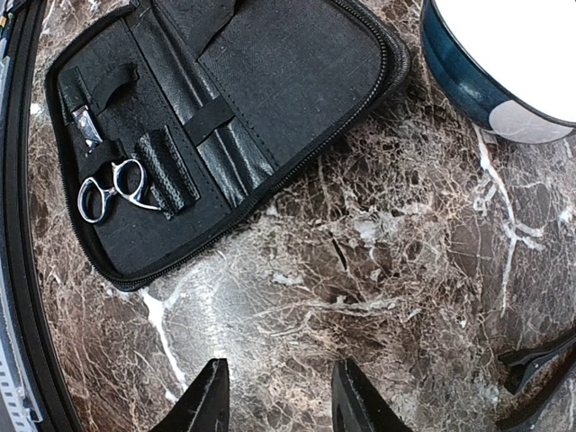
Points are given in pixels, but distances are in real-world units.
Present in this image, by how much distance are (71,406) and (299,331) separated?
200mm

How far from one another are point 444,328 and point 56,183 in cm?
28.5

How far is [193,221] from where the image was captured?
6.60 inches

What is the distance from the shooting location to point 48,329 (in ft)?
0.609

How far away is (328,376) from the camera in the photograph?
0.152 m

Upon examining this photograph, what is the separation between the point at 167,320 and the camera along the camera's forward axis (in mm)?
170

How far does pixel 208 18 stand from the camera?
0.530 feet

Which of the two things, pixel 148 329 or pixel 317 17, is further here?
pixel 148 329

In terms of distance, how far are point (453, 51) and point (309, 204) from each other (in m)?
0.105

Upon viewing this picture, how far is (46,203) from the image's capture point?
0.198 m

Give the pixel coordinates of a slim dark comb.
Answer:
(533, 367)

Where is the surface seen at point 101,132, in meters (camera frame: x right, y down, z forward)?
(-0.125, -0.059, 0.186)

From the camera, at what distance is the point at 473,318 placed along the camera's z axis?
0.466 ft

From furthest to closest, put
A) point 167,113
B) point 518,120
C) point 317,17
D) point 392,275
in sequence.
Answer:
point 167,113
point 392,275
point 317,17
point 518,120

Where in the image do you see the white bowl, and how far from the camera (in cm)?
[468, 67], 10.1 cm

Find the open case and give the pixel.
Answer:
(297, 81)

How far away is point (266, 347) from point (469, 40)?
18.0 centimetres

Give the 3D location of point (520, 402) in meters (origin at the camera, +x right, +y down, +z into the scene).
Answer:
(0.152, 0.117, 0.128)

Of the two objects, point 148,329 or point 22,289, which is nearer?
point 148,329

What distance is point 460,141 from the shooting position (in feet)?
0.505
